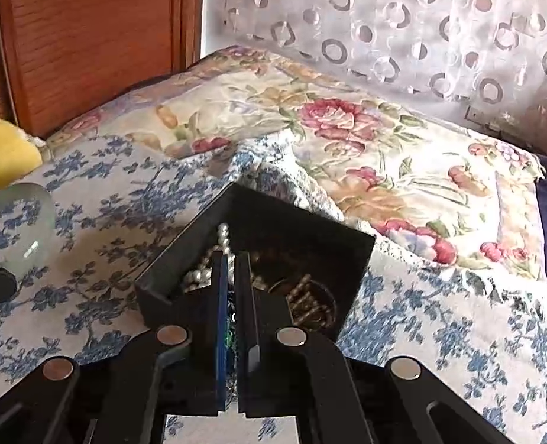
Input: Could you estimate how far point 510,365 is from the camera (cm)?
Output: The camera is 25.3 centimeters from point 510,365.
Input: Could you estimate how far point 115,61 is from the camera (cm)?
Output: The camera is 100.2 centimeters from point 115,61.
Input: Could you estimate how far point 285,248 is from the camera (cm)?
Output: The camera is 30.1 centimeters from point 285,248.
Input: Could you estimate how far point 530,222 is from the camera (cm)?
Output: The camera is 86.2 centimeters from point 530,222.
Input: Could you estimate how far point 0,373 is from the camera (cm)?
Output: The camera is 19.5 centimeters from point 0,373.
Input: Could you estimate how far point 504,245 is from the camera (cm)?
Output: The camera is 77.8 centimeters from point 504,245.
